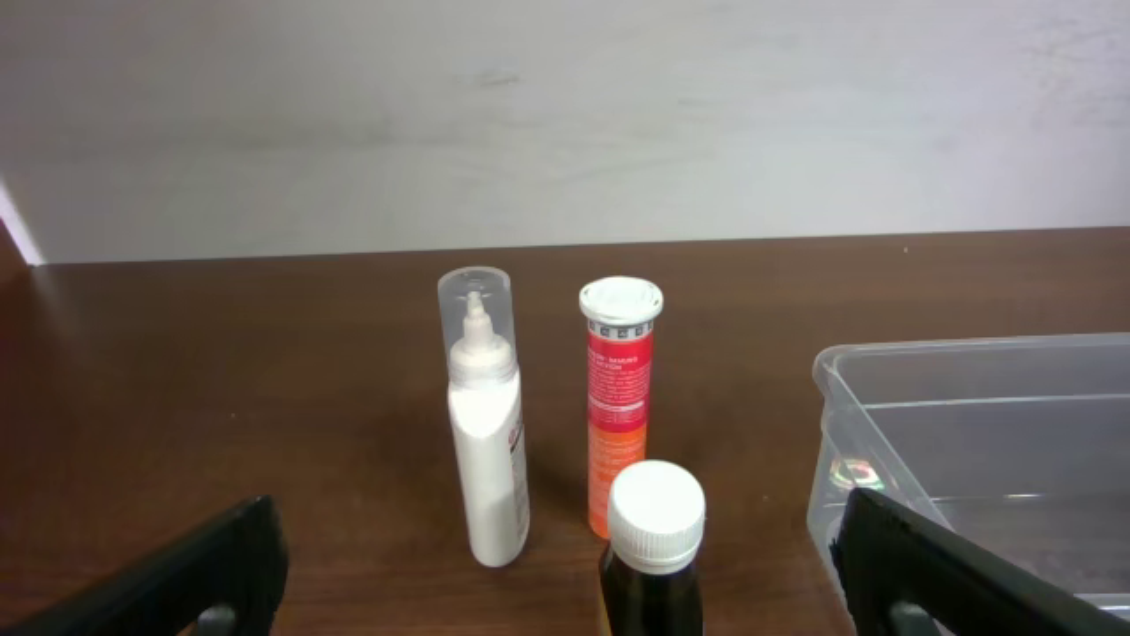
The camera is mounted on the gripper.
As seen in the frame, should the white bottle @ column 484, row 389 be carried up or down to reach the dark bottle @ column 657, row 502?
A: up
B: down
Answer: B
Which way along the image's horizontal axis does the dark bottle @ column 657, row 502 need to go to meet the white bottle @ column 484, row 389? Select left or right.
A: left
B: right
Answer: A
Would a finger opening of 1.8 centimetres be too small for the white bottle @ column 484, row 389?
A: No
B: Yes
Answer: B
